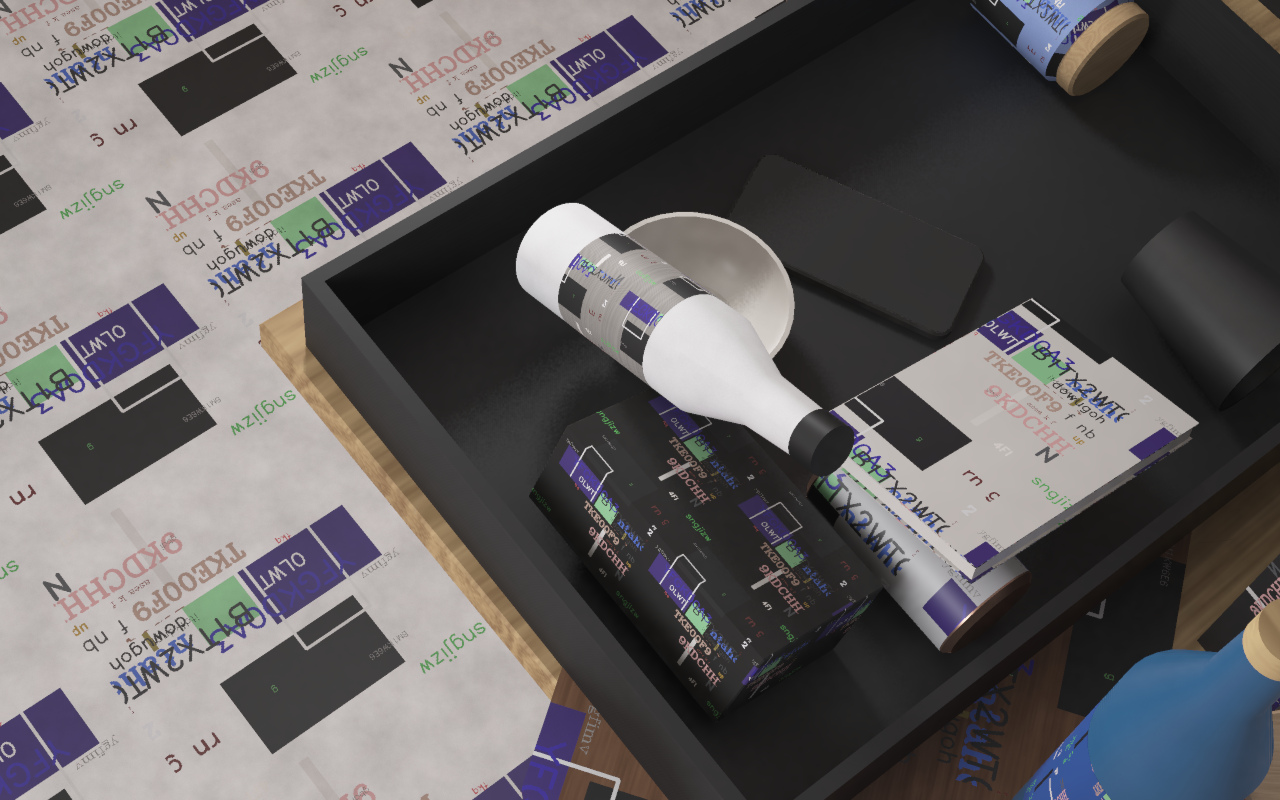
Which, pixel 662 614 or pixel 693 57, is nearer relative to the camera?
pixel 662 614

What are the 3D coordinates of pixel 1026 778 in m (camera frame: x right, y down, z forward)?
(0.211, 0.207, 1.078)

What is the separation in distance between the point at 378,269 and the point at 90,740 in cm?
104.0

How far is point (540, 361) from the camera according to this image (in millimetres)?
1167

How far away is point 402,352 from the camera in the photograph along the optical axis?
3.805ft

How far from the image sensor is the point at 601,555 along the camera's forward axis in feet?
3.473

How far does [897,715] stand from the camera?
1085mm

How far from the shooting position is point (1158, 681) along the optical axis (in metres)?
0.882

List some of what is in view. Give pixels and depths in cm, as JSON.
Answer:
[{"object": "bottle", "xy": [672, 333], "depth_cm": 103.4}, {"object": "book", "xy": [1005, 437], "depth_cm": 108.2}]

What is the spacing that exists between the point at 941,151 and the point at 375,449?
16.60 inches

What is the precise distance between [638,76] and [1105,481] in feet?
4.919

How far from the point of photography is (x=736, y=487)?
106.2 cm

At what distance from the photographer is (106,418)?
216.2 cm

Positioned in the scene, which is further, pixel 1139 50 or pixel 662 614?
pixel 1139 50

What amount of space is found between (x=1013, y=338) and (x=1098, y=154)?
0.697 feet

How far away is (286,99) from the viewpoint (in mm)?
2395

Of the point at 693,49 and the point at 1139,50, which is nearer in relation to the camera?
the point at 1139,50

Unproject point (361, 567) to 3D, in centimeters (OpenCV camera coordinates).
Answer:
(-29.8, 17.9, 211.1)
